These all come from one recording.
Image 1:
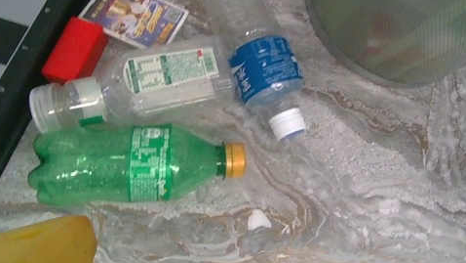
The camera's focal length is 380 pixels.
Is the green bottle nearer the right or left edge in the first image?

left

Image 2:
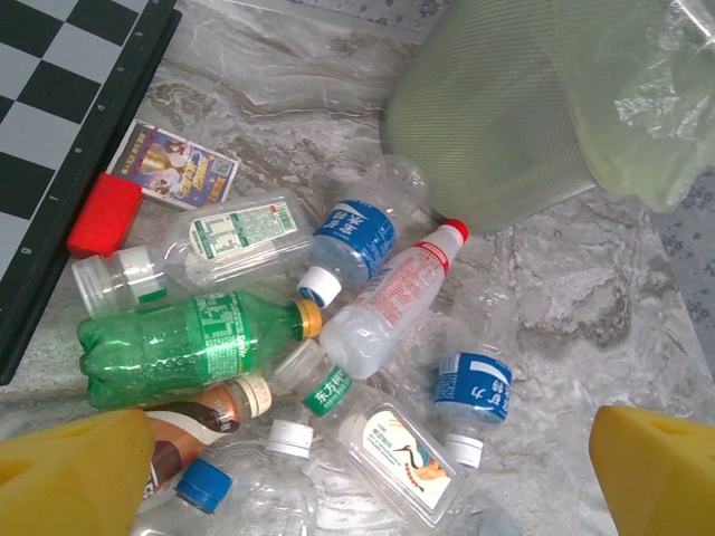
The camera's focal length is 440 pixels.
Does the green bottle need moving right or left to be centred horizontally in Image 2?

right

